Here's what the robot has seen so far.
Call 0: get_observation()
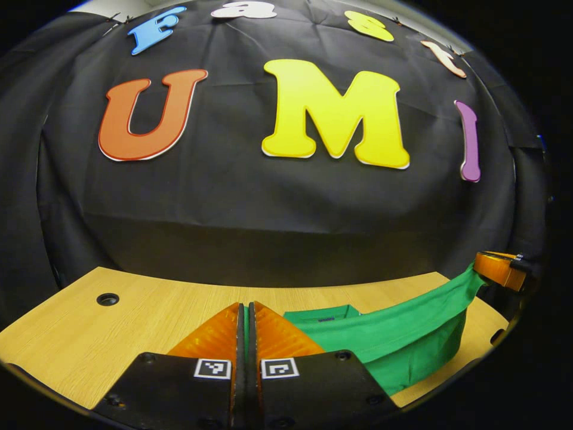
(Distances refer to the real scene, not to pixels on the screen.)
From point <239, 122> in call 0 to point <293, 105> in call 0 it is 119mm.
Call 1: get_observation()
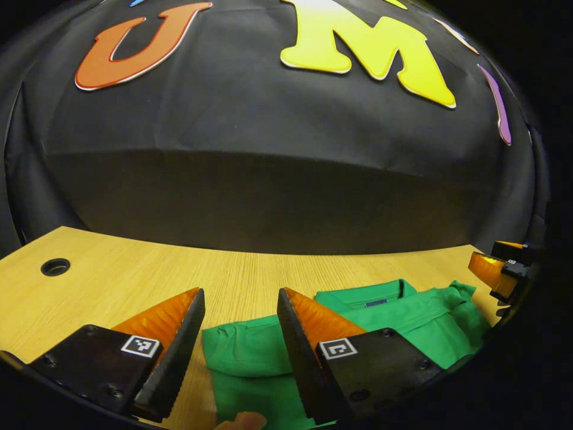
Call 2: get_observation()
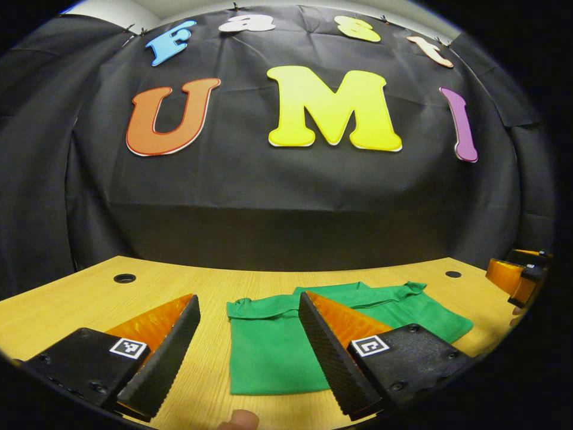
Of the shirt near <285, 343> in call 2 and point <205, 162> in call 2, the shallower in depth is the shirt near <285, 343> in call 2.
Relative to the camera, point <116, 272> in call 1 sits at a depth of 166mm.
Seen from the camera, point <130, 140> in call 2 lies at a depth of 339mm.
